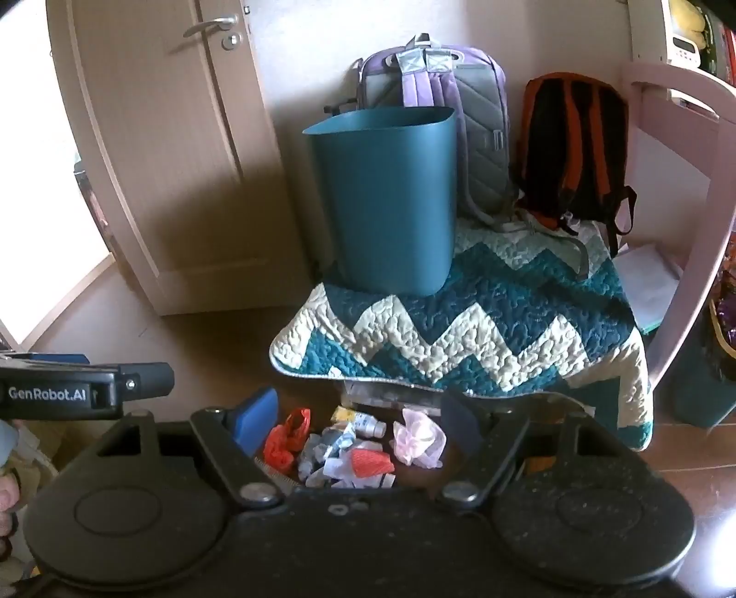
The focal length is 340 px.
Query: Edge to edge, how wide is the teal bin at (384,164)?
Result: Close to 21 cm.
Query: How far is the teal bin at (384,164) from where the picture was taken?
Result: It's 43 cm away.
